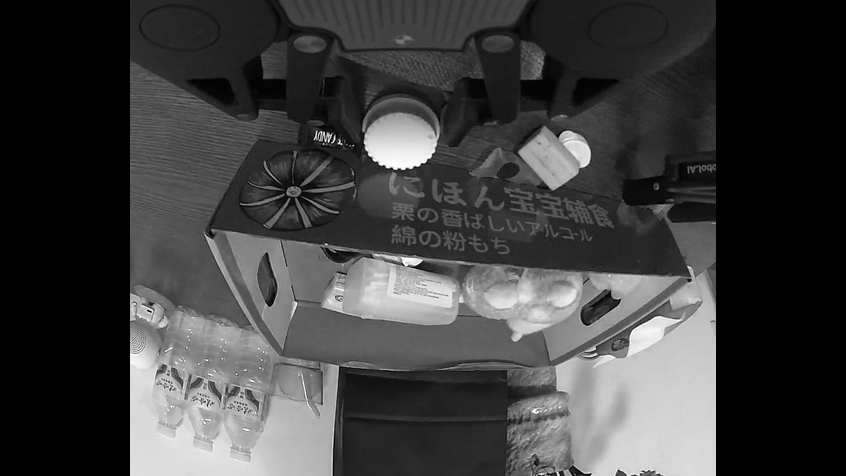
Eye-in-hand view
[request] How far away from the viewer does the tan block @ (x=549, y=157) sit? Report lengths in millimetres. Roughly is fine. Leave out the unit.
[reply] 165
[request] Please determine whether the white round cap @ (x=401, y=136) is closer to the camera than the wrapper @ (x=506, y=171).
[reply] yes
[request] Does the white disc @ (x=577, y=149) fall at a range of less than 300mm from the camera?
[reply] yes
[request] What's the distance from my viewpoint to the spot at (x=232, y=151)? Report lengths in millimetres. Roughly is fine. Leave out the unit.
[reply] 175
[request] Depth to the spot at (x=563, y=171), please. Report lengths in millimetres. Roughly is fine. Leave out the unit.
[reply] 167
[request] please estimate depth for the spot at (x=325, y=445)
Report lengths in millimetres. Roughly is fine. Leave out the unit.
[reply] 426
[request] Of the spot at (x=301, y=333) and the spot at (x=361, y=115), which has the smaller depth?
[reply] spot at (x=361, y=115)
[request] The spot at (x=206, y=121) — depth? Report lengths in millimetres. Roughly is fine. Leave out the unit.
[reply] 154
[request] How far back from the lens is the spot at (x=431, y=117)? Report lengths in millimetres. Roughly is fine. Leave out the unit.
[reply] 141
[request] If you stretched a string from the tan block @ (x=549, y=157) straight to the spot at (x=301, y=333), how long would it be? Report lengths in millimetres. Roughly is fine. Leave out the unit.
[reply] 298
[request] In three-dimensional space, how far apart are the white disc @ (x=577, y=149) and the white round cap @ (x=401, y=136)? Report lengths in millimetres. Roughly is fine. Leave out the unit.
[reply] 107
